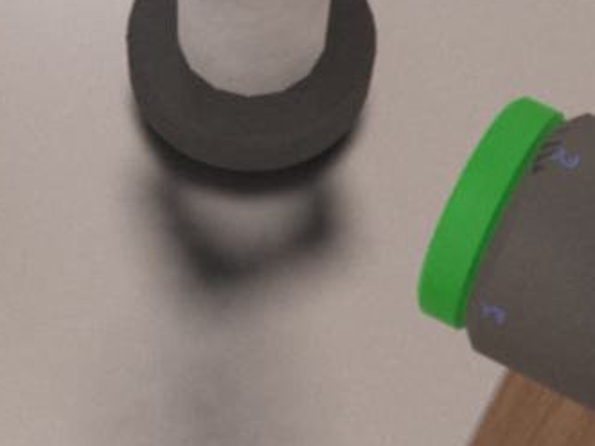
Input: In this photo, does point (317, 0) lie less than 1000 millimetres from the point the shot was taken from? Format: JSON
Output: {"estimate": true}
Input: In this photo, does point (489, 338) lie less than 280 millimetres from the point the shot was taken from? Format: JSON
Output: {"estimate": false}
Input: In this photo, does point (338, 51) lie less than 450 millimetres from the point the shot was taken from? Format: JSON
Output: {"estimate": false}
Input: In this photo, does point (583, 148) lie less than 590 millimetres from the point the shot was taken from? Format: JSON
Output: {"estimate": true}
